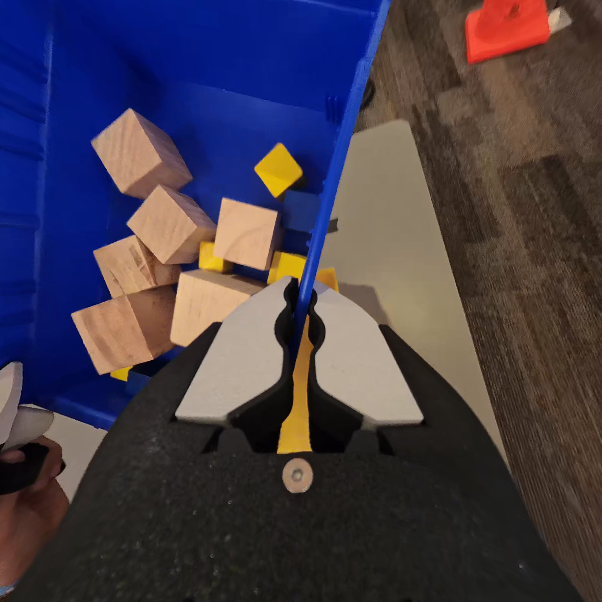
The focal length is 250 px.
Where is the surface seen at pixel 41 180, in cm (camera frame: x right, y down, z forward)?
(-17.7, -8.2, 17.2)

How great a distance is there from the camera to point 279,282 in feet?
0.393

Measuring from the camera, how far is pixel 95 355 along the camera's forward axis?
18.9cm

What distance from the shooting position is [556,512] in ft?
2.253

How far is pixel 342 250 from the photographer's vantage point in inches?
14.80

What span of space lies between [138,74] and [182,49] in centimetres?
5.9

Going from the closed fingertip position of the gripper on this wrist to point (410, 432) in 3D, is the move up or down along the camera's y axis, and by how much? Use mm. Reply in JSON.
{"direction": "down", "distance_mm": 42}

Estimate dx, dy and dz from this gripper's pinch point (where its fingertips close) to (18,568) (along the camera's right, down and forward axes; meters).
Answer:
(-0.226, 0.224, 0.059)

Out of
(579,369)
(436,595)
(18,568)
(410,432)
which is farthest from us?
(579,369)

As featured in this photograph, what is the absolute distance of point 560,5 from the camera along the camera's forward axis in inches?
43.82

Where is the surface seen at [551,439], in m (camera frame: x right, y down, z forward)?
(0.726, 0.401, 0.731)

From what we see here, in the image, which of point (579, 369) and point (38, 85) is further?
point (579, 369)

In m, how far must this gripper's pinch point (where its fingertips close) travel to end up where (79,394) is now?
0.219

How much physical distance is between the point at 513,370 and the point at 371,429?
39.95 inches

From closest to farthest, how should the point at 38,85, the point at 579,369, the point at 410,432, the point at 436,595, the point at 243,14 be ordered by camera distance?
the point at 436,595, the point at 410,432, the point at 243,14, the point at 38,85, the point at 579,369

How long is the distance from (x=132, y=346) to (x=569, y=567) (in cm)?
115.1

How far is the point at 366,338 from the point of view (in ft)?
0.288

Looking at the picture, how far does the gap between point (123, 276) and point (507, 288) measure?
109.6 centimetres

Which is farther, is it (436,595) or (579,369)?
(579,369)

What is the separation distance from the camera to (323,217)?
106 mm

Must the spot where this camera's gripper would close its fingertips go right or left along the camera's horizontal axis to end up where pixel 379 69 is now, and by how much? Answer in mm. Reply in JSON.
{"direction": "right", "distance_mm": 429}

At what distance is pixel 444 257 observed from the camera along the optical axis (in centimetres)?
32.3

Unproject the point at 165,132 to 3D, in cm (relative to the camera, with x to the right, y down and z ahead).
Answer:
(-10.8, -13.4, 20.0)

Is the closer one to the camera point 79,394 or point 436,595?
point 436,595

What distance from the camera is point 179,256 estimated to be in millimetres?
182

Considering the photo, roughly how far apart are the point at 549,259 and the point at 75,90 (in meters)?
1.212

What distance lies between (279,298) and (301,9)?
0.466 feet
